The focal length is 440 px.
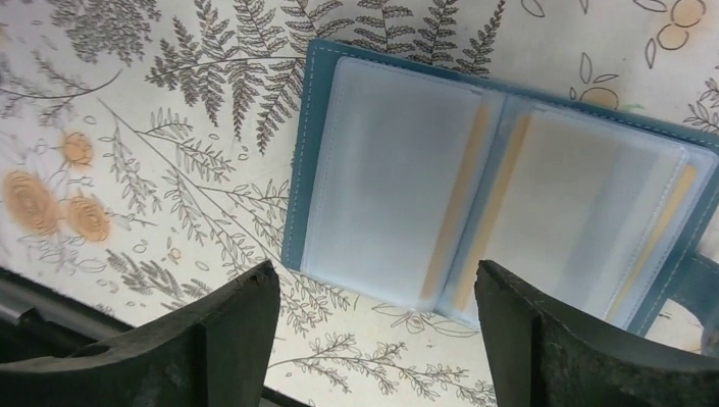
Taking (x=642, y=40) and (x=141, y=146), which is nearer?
(x=642, y=40)

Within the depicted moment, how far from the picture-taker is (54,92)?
0.228 m

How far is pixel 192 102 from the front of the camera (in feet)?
0.673

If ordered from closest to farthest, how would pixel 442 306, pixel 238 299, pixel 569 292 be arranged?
1. pixel 238 299
2. pixel 569 292
3. pixel 442 306

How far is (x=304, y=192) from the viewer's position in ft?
0.619

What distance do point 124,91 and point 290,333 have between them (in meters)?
0.144

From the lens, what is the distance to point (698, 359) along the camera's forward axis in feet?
0.210

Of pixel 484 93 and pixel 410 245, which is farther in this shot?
pixel 410 245

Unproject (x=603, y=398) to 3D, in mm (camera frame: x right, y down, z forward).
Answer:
(36, 29, 63)

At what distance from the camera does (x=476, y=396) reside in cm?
20.9

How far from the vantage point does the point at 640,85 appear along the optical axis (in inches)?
5.84

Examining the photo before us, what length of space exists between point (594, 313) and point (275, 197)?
14.4cm

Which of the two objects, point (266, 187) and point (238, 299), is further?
point (266, 187)

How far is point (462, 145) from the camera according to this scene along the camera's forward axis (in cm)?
16.0

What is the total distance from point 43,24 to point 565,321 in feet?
0.840

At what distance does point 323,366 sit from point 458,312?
0.287 feet

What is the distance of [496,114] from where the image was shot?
0.154m

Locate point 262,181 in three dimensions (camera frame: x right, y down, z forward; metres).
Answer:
(-0.045, -0.010, 0.207)

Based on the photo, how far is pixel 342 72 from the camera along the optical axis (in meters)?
0.163

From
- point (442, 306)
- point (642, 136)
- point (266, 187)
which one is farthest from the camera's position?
point (266, 187)

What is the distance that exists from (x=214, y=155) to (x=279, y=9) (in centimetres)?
7.3

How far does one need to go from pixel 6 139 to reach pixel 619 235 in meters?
0.305

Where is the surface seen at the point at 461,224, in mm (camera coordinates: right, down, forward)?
(40, 8, 171)
